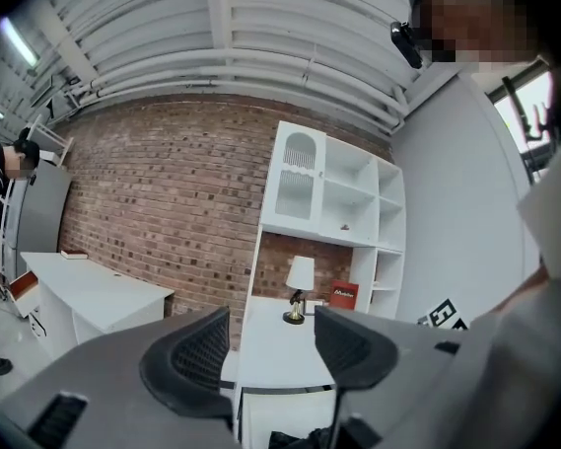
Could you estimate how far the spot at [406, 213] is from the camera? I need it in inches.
~48.4 inches.
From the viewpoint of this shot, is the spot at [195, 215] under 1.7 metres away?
Yes.
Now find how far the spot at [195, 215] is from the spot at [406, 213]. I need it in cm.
~184.7 centimetres.
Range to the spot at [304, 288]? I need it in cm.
~74.7 centimetres.
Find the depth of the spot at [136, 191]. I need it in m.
~0.887 metres.
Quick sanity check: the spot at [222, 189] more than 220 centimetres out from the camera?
No.
